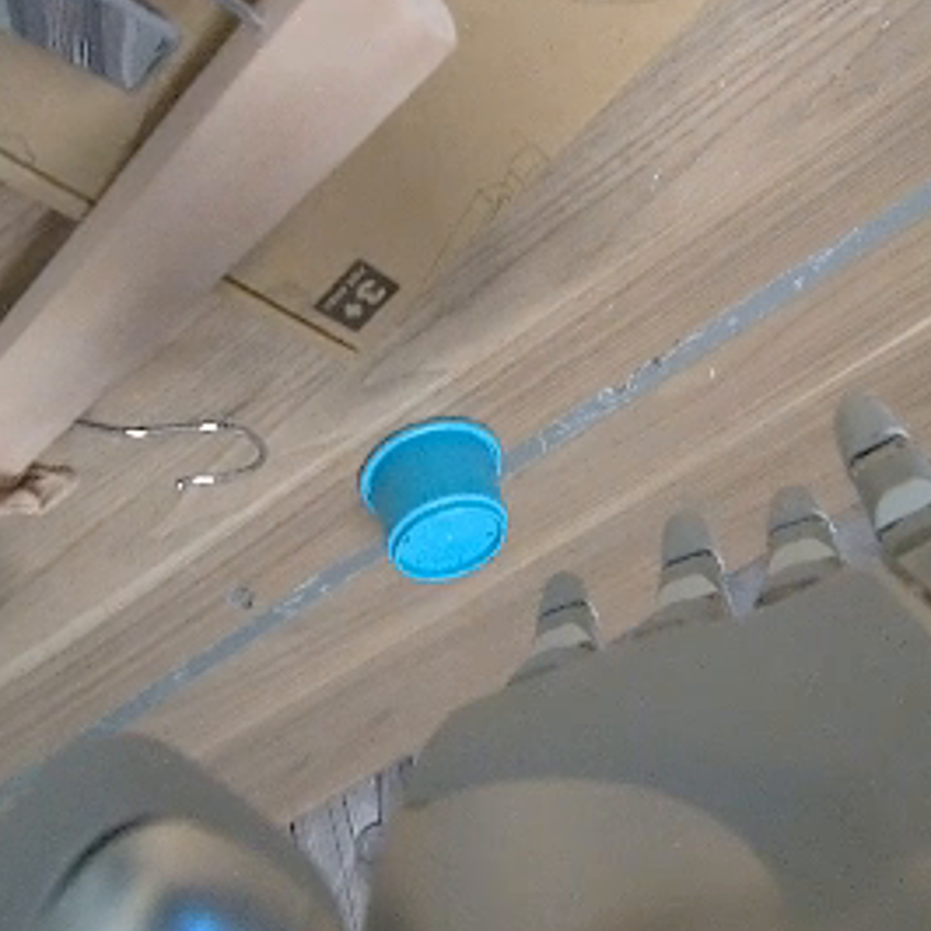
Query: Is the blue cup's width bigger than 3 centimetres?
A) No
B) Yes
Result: B) Yes
